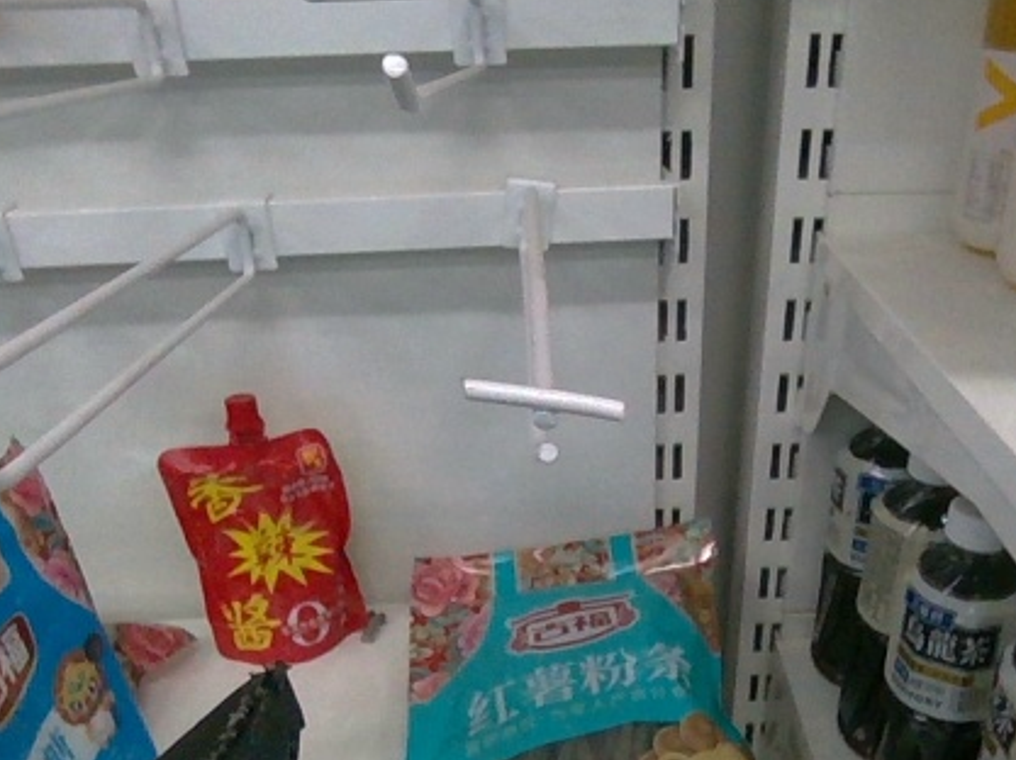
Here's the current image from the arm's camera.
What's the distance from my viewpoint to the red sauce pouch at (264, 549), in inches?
22.8 in
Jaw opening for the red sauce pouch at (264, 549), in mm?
94 mm
